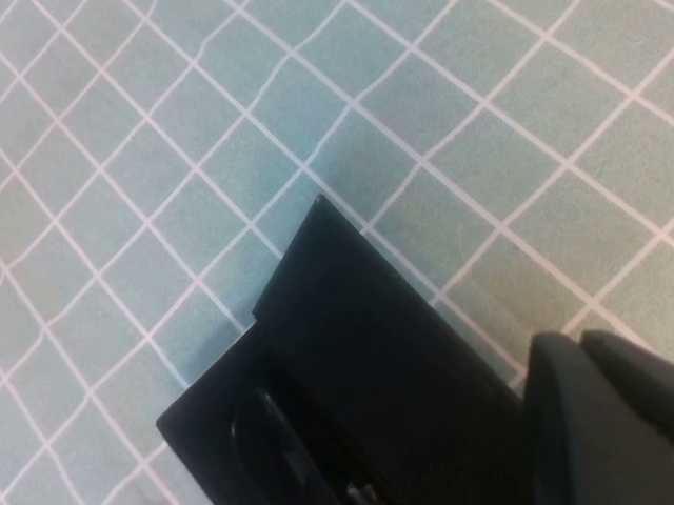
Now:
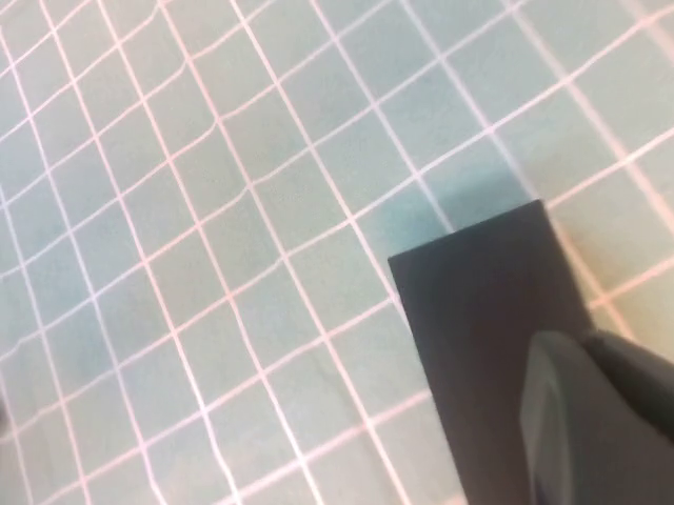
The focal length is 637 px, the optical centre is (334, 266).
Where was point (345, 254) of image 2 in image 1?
[147, 372]
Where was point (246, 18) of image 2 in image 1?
[13, 165]
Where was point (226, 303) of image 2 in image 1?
[45, 452]
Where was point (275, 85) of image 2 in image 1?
[51, 223]
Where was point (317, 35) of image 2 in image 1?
[80, 167]
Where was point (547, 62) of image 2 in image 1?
[284, 151]
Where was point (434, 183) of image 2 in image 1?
[212, 284]
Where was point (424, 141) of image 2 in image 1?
[196, 246]
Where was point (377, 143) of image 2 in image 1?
[154, 258]
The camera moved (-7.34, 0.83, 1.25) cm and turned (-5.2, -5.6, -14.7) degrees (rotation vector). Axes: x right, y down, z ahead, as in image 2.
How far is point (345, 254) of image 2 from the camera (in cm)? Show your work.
Same point in image 1: (147, 372)
Lens distortion: small
Corrected for the turn = (147, 372) rotated by (5.2, 5.6, 14.7) degrees = (201, 271)
Parallax in x = 201 − 345 = -144 px
Pixels from centre = 201 − 334 = -133 px
Depth = (focal length × move right − pixels from centre × move ahead) / parallax = (637 × (-7.34) − (-133) × 1.25) / (-144) = (-4675.58 − (-166.25)) / (-144) = -4509.33 / (-144) = 31.3 cm
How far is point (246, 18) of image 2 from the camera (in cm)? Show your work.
Same point in image 1: (13, 165)
Lens distortion: small
Corrected for the turn = (13, 165) rotated by (5.2, 5.6, 14.7) degrees = (123, 41)
Parallax in x = 123 − 246 = -123 px
Pixels from centre = 123 − 334 = -211 px
Depth = (focal length × move right − pixels from centre × move ahead) / parallax = (637 × (-7.34) − (-211) × 1.25) / (-123) = (-4675.58 − (-263.75)) / (-123) = -4411.83 / (-123) = 35.9 cm
